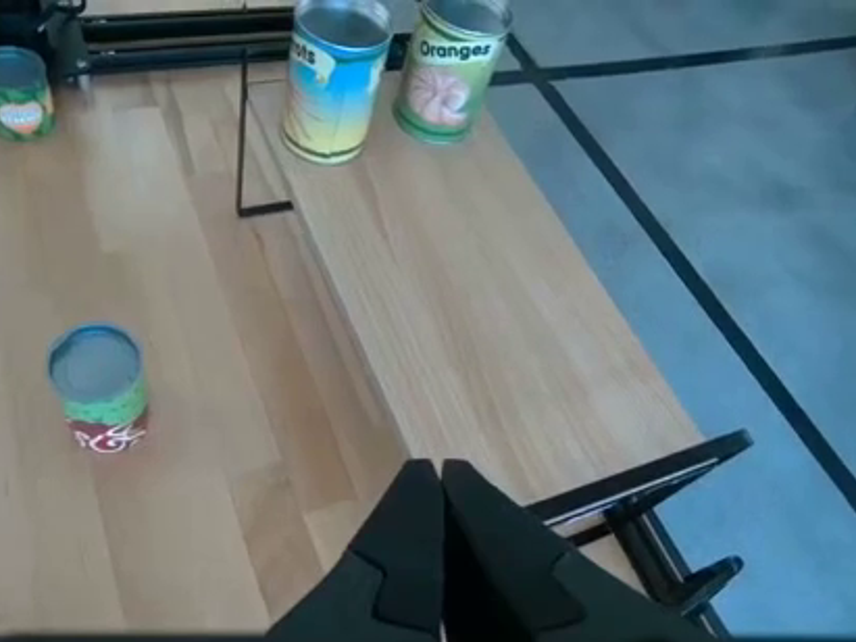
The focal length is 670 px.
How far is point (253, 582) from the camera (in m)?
0.483
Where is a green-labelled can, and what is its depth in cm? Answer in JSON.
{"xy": [11, 80], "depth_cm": 62.1}
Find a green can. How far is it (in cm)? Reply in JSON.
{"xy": [455, 71], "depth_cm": 48.8}
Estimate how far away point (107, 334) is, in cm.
47.5
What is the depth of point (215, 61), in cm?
76.3
